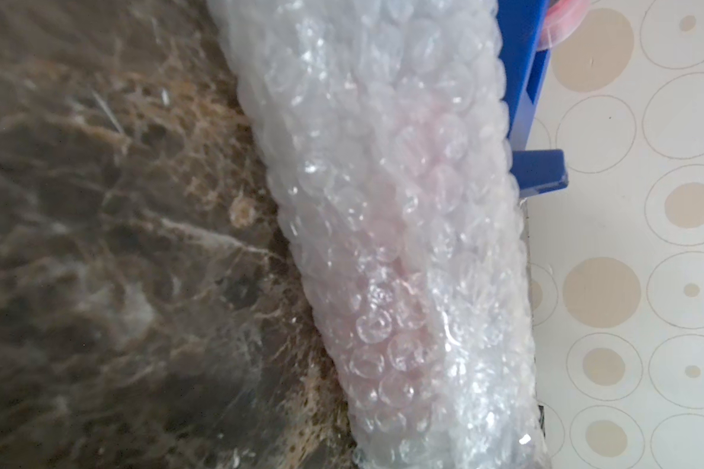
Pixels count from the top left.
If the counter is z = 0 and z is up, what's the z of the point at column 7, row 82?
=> It's 0.0 cm up.
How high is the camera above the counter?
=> The camera is at 7.6 cm.
